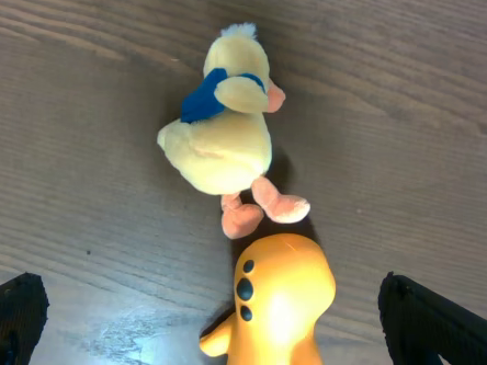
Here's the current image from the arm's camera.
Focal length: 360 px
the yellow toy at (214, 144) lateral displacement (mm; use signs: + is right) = 4
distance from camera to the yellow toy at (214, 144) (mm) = 222
